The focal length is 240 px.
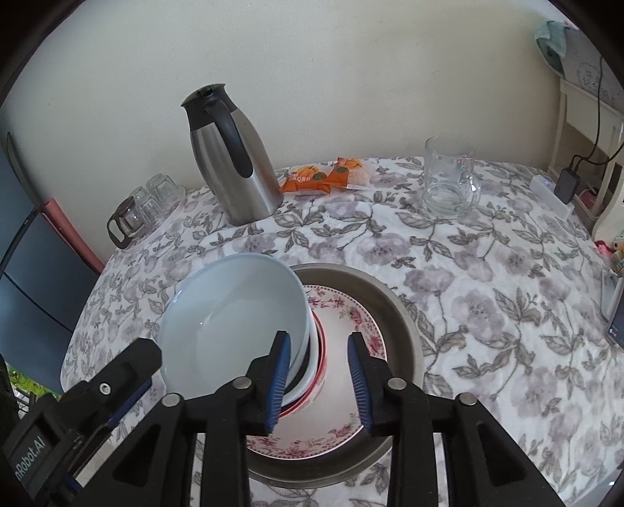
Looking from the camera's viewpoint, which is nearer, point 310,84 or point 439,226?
point 439,226

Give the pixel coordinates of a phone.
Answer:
[618,316]

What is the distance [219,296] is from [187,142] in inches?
23.61

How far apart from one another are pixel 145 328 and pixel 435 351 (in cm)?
46.0

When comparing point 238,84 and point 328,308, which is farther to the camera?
point 238,84

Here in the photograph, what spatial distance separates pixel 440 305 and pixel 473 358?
0.253 feet

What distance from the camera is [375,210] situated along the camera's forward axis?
0.371m

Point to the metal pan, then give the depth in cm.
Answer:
[403, 314], 20.5 cm

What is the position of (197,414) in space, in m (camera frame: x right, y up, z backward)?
(-0.040, -0.047, -0.063)

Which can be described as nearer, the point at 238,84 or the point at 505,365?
the point at 505,365

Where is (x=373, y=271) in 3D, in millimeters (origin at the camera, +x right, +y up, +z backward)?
(76, 5, -315)

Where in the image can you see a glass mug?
(449, 183)

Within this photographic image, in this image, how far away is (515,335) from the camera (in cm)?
20.7

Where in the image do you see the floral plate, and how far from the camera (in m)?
(351,320), 0.236 m

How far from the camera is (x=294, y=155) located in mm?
548

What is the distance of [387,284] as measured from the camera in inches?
11.73

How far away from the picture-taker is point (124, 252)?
1.773ft

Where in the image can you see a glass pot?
(132,223)

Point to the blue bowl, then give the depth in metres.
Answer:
(234, 320), 0.171 metres

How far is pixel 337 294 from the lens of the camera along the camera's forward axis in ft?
0.801

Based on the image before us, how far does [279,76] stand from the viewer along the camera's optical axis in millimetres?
387

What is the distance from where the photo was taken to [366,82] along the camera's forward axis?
379 mm

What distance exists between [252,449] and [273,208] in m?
0.396
